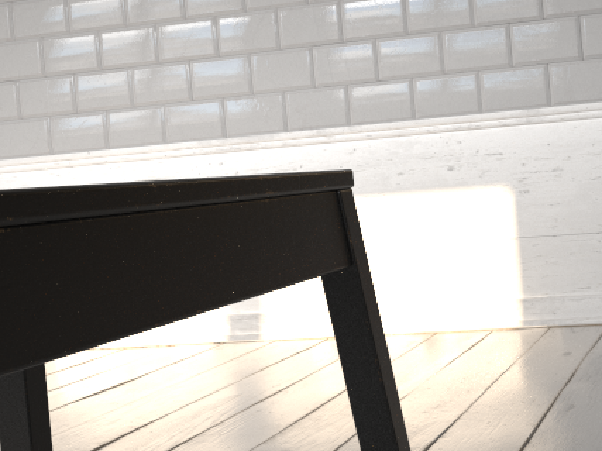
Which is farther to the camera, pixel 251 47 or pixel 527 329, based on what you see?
pixel 251 47

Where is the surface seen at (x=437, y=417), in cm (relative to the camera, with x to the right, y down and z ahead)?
(25, 35, 227)

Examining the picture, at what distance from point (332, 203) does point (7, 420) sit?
0.44m

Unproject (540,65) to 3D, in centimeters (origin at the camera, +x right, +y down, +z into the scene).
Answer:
(65, -44, 335)

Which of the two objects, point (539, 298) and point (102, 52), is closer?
point (539, 298)

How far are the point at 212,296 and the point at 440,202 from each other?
2663 mm

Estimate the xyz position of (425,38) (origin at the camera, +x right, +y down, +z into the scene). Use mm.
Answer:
(346, -520, 3446)

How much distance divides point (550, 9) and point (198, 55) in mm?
1041

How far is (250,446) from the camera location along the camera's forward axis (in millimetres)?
2190

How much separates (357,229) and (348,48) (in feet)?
7.85

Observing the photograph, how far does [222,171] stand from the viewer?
3.70 metres

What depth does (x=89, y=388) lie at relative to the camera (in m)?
3.04

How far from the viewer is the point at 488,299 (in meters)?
3.46

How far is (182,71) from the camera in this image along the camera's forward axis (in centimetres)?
370

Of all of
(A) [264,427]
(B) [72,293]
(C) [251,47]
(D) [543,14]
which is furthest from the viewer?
(C) [251,47]

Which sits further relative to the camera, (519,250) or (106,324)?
(519,250)

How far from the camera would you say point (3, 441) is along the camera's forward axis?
1330 millimetres

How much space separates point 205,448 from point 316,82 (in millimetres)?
1590

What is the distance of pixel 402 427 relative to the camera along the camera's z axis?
121cm

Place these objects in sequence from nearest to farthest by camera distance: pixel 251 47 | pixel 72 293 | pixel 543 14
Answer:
pixel 72 293
pixel 543 14
pixel 251 47

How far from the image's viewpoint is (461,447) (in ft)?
6.60

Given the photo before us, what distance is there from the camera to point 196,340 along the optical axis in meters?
3.73

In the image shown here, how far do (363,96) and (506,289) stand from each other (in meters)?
0.68
